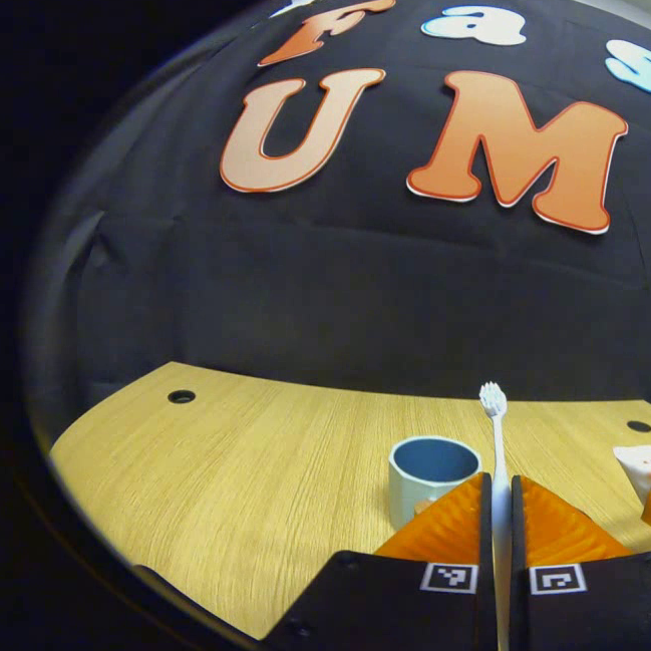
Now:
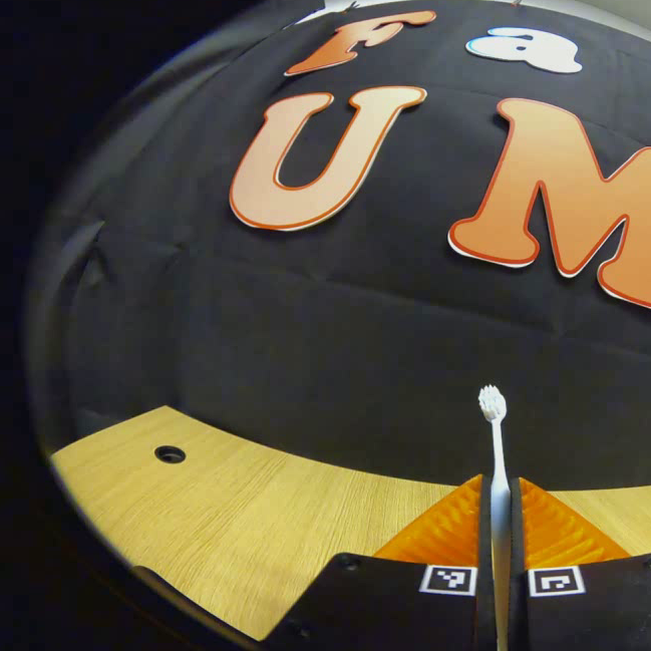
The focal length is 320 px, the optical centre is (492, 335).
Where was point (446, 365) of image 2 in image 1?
[414, 287]
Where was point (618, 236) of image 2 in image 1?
[549, 173]
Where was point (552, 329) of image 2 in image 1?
[496, 251]
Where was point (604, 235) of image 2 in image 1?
[537, 172]
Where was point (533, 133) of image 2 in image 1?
[475, 98]
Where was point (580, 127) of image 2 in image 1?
[517, 90]
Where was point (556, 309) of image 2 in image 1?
[499, 233]
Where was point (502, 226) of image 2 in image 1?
[449, 171]
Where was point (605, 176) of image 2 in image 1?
[538, 127]
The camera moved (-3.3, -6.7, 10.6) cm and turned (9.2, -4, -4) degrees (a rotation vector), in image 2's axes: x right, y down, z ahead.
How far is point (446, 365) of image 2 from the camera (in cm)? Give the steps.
Same point in image 1: (414, 287)
Lens distortion: too large to triangulate
Estimated depth ~ 45.2 cm
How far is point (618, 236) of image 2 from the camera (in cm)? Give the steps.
Same point in image 1: (549, 173)
Lens distortion: too large to triangulate
Estimated depth ~ 46.0 cm
